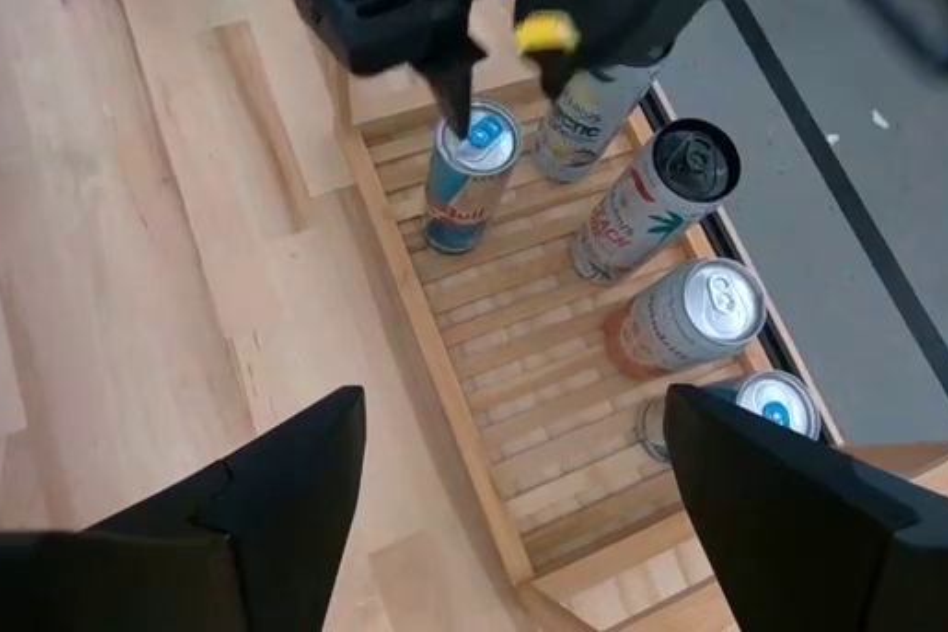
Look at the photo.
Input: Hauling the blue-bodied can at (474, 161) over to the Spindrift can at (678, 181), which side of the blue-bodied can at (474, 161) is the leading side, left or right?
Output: right
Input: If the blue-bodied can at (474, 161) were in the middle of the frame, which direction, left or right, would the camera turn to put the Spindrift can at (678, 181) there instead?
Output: right
